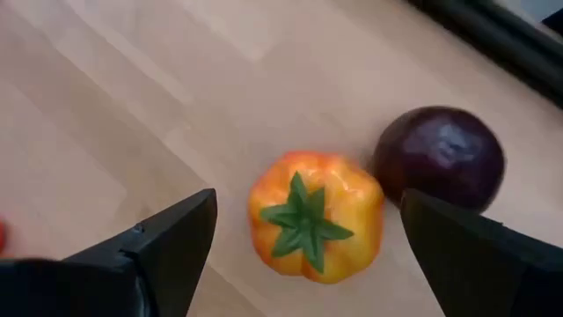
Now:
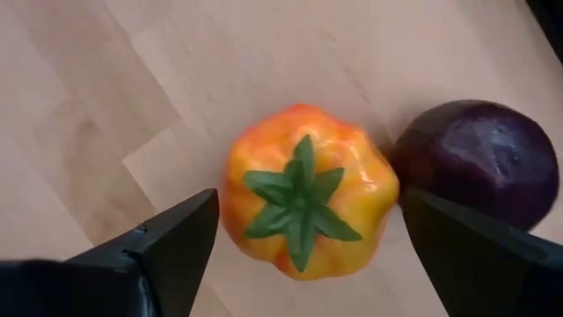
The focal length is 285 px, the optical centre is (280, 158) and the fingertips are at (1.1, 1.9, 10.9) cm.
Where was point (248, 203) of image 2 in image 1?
[268, 231]
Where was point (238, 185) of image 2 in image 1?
[258, 220]
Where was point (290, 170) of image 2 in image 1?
[291, 199]
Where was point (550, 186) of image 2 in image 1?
[492, 159]
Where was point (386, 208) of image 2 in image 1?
[374, 206]
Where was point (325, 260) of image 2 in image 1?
[336, 258]
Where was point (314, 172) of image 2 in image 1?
[307, 196]
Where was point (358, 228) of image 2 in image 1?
[354, 228]
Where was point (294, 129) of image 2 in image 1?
[287, 170]
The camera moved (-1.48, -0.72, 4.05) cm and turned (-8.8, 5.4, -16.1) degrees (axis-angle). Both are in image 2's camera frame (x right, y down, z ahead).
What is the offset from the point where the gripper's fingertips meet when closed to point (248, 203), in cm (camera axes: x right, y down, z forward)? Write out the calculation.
Same point in image 1: (268, 231)
Lens distortion: small
Corrected for the turn = (268, 231) rotated by (8.8, -5.4, 16.1) degrees = (228, 177)
Parallax in y = 177 - 203 = -26 px
Pixels from centre = 177 - 158 = 19 px
Depth = (focal length * move down - pixels from centre * move ahead) / parallax = (285 * (-0.72) - 19 * 4.05) / (-26) = (-205.2 - 76.95) / (-26) = -282.15 / (-26) = 10.9 cm
Right of the camera = (x - centre x) * depth / focal length = (248 - 280) * 10.9 / 285 = -1.2 cm
Down from the camera = (y - centre y) * depth / focal length = (203 - 158) * 10.9 / 285 = 1.7 cm
From the fingertips = (right, down, depth) - fingertips = (-1.2, 1.7, 10.9) - (1.1, 1.9, 10.9) = (-2.3, -0.2, 0.0) cm
Between the fingers? maybe
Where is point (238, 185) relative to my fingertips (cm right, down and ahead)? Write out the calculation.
Same point in image 1: (258, 220)
Lens distortion: small
Corrected for the turn = (258, 220) rotated by (8.8, -5.4, 16.1) degrees = (221, 164)
Parallax in y = 164 - 185 = -21 px
Pixels from centre = 164 - 158 = 6 px
Depth = (focal length * move down - pixels from centre * move ahead) / parallax = (285 * (-0.72) - 6 * 4.05) / (-21) = (-205.2 - 24.3) / (-21) = -229.5 / (-21) = 10.9 cm
Right of the camera = (x - centre x) * depth / focal length = (238 - 280) * 10.9 / 285 = -1.6 cm
Down from the camera = (y - centre y) * depth / focal length = (185 - 158) * 10.9 / 285 = 1.0 cm
From the fingertips = (right, down, depth) - fingertips = (-1.6, 1.0, 10.9) - (1.1, 1.9, 10.9) = (-2.7, -0.9, 0.0) cm
Between the fingers? maybe
